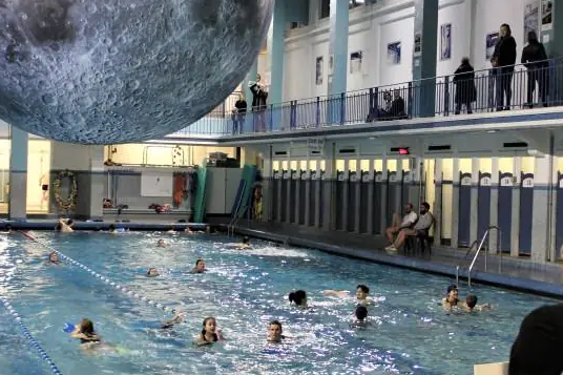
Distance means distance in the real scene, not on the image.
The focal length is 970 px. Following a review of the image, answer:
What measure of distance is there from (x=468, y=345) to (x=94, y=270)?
11059 millimetres

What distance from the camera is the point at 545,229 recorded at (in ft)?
74.3

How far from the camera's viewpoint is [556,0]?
21.8 m

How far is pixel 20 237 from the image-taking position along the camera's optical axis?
3095 cm

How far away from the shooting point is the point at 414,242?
83.0 ft

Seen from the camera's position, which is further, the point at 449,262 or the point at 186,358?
the point at 449,262

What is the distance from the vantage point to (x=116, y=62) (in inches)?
151

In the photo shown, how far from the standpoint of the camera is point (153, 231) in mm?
35506

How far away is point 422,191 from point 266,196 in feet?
41.3

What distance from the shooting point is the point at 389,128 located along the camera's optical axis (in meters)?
27.6

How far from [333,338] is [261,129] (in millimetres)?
24685

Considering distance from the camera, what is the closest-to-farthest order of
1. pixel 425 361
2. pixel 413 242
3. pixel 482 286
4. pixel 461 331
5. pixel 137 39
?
pixel 137 39, pixel 425 361, pixel 461 331, pixel 482 286, pixel 413 242

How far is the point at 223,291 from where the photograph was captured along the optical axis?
62.7 feet

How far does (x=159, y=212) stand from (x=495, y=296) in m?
24.7

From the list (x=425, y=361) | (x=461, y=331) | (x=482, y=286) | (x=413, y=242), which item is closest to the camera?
(x=425, y=361)

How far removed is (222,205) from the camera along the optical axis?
41753 mm

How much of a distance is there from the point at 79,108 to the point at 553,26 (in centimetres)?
1945

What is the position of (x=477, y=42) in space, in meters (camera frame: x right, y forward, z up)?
(5.65, 27.75, 4.18)

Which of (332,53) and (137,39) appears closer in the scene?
(137,39)

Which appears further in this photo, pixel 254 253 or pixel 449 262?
pixel 254 253

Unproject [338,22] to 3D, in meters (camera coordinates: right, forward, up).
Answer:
(1.99, 33.70, 5.71)

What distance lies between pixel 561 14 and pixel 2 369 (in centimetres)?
1509

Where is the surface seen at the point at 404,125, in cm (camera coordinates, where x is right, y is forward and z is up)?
(340, 2658, 171)
